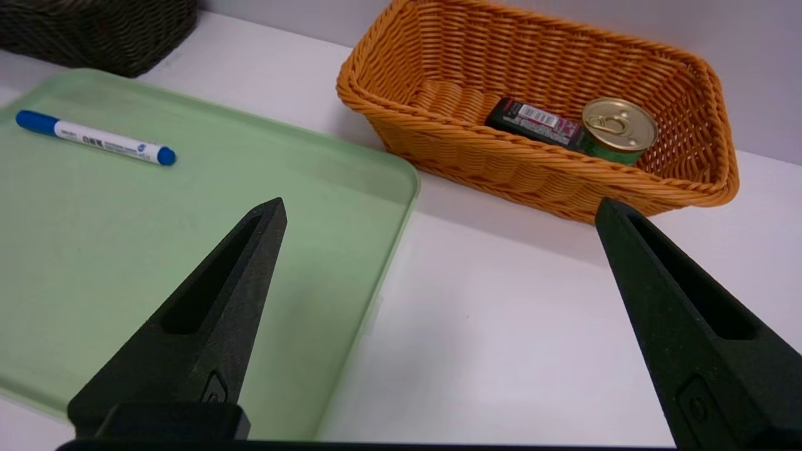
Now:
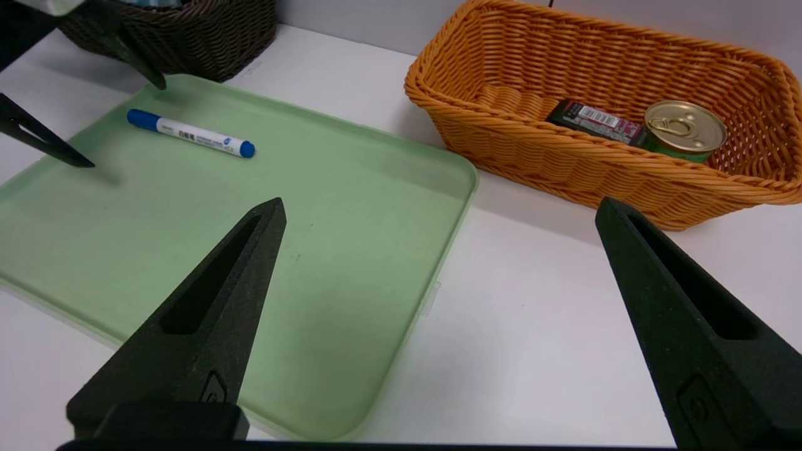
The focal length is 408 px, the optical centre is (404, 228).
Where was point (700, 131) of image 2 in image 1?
[633, 129]
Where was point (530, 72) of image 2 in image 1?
[470, 66]
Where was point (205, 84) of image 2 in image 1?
[114, 81]
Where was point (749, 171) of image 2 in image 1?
[678, 170]
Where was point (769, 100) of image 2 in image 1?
[695, 99]
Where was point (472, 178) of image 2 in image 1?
[414, 182]
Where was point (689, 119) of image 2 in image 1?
[623, 116]
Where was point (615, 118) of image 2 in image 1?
[554, 116]
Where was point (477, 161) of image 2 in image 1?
[418, 163]
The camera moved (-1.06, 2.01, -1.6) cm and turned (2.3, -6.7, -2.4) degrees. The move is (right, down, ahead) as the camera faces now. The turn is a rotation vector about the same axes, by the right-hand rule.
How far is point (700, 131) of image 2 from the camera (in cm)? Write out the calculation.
Match in image 1: (633, 129)
Lens distortion: small
Corrected for the turn = (633, 129) rotated by (-2.3, 6.7, 2.4) degrees = (702, 151)
Disparity in y = 151 − 131 = 20 px
Pixels from centre = 151 − 228 = -77 px
Depth = (focal length × move down − pixels from centre × move ahead) / disparity = (408 × 2.01 − (-77) × (-1.6)) / 20 = (820.08 − 123.2) / 20 = 696.88 / 20 = 34.8 cm
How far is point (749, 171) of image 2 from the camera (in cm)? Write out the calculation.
Match in image 1: (678, 170)
Lens distortion: small
Corrected for the turn = (678, 170) rotated by (-2.3, 6.7, 2.4) degrees = (754, 196)
Disparity in y = 196 − 171 = 25 px
Pixels from centre = 196 − 228 = -32 px
Depth = (focal length × move down − pixels from centre × move ahead) / disparity = (408 × 2.01 − (-32) × (-1.6)) / 25 = (820.08 − 51.2) / 25 = 768.88 / 25 = 30.8 cm
